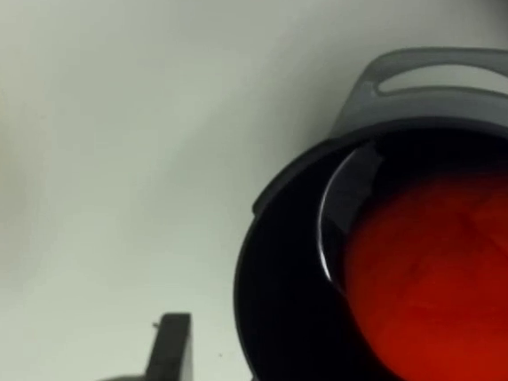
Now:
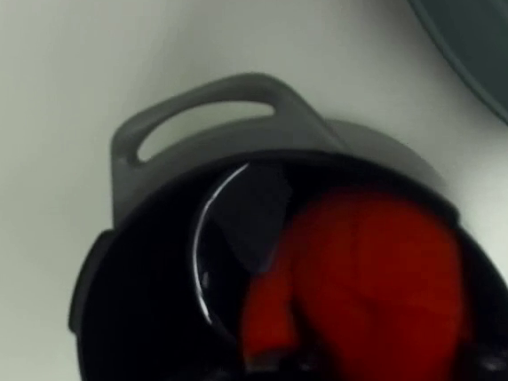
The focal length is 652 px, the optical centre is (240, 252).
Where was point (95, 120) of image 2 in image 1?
[199, 64]
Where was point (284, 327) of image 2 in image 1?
moved
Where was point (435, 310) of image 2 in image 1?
moved
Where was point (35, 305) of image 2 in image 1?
[133, 232]
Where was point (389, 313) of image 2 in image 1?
moved
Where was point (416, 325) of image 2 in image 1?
moved
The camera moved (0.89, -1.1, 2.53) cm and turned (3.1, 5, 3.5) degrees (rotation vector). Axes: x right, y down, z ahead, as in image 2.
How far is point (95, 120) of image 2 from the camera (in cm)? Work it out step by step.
In image 1: (199, 64)
Lens distortion: small
With the camera's turn undone = (199, 64) rotated by (-3.1, -5, -3.5) degrees = (132, 105)
Disparity in x = 132 - 95 = 37 px
Pixels from centre = 132 - 240 = -108 px
Depth = (focal length * move right - pixels from centre * move ahead) / disparity = (652 * 0.89 - (-108) * 2.53) / 37 = (580.28 - (-273.24)) / 37 = 853.52 / 37 = 23.1 cm
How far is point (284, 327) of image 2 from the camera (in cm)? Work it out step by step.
In image 1: it moved, so can't triangulate
Depth ≈ 14.8 cm
